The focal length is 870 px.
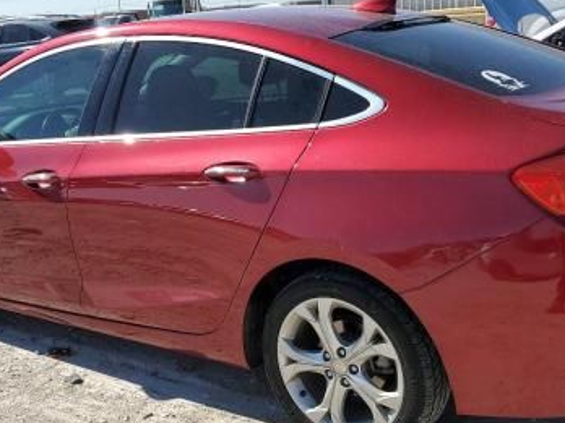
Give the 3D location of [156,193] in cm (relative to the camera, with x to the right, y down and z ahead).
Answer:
(-49, -7, 341)

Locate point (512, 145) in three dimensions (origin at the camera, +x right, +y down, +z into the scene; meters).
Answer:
(0.70, -0.20, 2.69)

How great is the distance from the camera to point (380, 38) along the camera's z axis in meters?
3.35

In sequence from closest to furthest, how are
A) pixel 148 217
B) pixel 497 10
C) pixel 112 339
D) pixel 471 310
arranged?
1. pixel 471 310
2. pixel 148 217
3. pixel 112 339
4. pixel 497 10

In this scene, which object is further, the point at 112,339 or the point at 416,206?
the point at 112,339

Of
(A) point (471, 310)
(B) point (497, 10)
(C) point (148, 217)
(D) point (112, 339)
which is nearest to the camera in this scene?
(A) point (471, 310)

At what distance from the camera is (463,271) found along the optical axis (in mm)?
2697

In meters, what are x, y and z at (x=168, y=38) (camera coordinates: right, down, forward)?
(-0.48, -0.72, 3.65)

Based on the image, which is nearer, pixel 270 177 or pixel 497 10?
pixel 270 177

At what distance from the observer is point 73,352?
440 cm

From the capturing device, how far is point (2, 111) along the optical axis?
4271 millimetres

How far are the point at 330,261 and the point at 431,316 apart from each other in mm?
404

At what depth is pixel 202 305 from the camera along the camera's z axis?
340 centimetres

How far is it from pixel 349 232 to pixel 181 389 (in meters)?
1.43

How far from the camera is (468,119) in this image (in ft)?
9.22

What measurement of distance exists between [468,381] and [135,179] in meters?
1.53

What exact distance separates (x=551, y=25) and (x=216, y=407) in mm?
6045

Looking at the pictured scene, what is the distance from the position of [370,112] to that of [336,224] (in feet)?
1.33

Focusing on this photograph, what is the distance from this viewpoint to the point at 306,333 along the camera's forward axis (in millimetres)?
3226

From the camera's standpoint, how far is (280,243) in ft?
10.00

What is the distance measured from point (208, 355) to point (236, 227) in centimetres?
62

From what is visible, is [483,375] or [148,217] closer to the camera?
[483,375]

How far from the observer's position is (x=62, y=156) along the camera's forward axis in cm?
382
